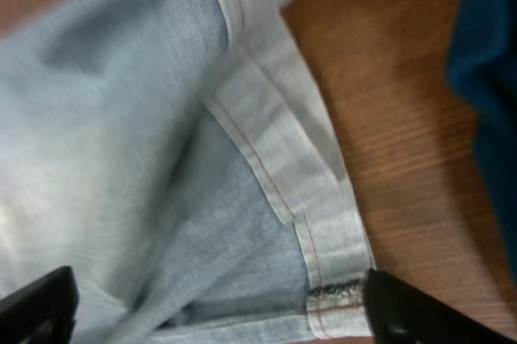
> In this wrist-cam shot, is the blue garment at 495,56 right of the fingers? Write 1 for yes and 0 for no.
1
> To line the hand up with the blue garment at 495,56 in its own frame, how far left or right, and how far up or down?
right by 0.095 metres, up by 0.061 metres
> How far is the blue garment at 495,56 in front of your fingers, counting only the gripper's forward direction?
0.046 metres
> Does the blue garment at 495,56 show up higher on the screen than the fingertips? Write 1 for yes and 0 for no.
1
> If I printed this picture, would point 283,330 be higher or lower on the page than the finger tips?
lower
